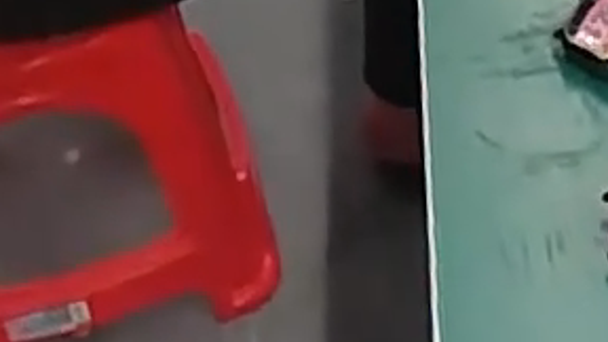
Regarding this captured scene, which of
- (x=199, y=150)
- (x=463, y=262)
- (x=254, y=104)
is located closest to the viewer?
(x=463, y=262)

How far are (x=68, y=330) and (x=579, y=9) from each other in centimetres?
78.7

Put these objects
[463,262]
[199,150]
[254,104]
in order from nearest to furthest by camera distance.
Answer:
[463,262] < [199,150] < [254,104]

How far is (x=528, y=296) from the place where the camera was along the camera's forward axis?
37.2 centimetres

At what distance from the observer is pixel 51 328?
3.666ft

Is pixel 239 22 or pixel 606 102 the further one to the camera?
pixel 239 22

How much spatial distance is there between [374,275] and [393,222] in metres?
0.06

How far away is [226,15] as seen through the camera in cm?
119.4

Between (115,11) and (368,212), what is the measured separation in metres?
0.47

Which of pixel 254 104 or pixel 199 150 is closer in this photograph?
pixel 199 150

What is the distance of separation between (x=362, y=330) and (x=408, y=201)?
5.58 inches

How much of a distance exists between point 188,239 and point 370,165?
0.23 metres

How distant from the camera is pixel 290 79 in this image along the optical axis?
48.73 inches

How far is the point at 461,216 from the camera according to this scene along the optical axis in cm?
39.3

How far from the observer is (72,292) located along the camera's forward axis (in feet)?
3.60

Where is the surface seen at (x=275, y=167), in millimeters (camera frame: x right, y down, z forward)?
(-29, -3, 1248)

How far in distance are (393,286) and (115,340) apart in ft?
0.93

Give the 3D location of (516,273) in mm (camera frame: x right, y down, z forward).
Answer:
(68, 33, 379)

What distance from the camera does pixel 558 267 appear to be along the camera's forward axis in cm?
37.8

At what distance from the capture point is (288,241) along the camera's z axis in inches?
48.95

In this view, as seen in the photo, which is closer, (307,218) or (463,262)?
(463,262)

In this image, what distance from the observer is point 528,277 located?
1.236 ft

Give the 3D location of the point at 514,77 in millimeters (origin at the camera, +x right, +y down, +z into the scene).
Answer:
(76, -34, 427)
